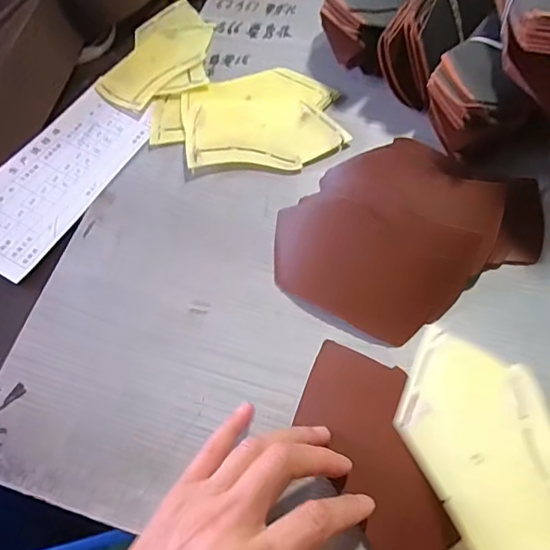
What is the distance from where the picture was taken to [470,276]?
33.4cm

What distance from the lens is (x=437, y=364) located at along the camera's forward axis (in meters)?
0.284

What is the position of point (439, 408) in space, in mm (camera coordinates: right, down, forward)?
(101, 82, 278)

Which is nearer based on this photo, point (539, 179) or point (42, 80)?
point (539, 179)

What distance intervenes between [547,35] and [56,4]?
1.388ft

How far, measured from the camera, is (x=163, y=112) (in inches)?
17.19

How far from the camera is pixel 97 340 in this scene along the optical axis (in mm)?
345

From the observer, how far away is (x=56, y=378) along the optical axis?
338mm

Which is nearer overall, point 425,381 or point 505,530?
point 505,530

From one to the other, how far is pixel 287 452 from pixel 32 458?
0.182m

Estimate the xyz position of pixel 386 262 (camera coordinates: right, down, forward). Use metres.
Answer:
(0.082, -0.009, 0.335)

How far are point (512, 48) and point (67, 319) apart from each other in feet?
1.255

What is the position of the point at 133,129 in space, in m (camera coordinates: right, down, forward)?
(-0.128, -0.132, 0.433)

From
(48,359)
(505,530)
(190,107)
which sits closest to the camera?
(505,530)

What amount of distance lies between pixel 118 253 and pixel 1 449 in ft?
0.522

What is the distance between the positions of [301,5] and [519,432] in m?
0.463

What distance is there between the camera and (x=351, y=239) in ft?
1.125

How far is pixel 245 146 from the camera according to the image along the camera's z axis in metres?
0.406

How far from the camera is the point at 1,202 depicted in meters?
0.404

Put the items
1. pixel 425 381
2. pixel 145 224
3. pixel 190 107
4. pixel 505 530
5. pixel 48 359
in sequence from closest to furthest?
pixel 505 530 → pixel 425 381 → pixel 48 359 → pixel 145 224 → pixel 190 107

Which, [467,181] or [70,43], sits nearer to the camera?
[467,181]

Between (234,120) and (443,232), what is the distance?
8.27 inches

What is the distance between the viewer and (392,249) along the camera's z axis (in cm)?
33.4
